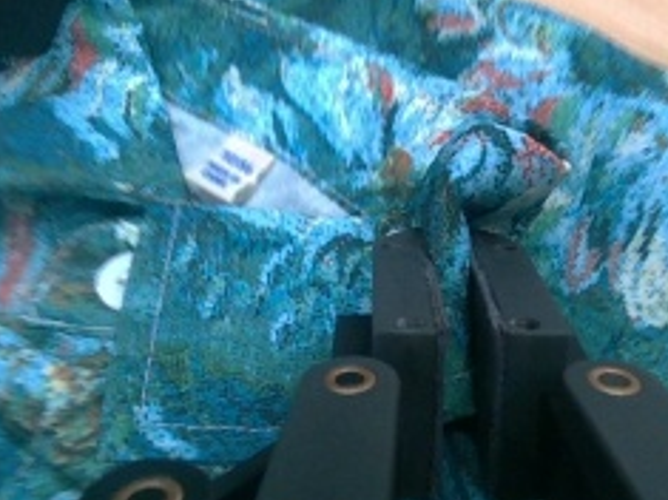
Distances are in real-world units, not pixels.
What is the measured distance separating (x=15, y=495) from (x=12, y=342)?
0.023 m

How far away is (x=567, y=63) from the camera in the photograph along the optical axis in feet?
0.461

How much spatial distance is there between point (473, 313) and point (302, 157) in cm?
4.3

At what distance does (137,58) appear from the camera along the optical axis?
0.129 m

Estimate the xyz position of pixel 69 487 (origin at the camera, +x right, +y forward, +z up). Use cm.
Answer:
(-3.6, 8.8, -3.3)

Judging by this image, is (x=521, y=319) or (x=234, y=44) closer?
(x=521, y=319)

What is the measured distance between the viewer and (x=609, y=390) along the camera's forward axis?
65 mm

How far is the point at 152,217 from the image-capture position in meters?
0.106

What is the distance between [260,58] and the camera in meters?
0.126

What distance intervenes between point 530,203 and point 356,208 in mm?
29

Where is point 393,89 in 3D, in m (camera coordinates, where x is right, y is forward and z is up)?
(0.011, 0.110, 0.029)

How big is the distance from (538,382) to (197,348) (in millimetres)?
49

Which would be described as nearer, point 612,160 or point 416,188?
point 416,188

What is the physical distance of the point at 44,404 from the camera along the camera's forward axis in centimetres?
9.4

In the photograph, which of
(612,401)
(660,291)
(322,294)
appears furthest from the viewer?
(660,291)

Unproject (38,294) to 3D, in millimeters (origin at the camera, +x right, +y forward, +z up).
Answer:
(-46, 102, -7)

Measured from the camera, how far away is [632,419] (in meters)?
0.060

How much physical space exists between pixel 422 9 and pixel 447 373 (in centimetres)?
8.1

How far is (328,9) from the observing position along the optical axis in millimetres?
135

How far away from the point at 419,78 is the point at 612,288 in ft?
0.191

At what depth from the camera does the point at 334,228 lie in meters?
0.098

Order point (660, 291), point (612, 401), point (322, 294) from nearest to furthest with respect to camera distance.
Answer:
point (612, 401) → point (322, 294) → point (660, 291)

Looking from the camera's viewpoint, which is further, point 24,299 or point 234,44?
point 234,44
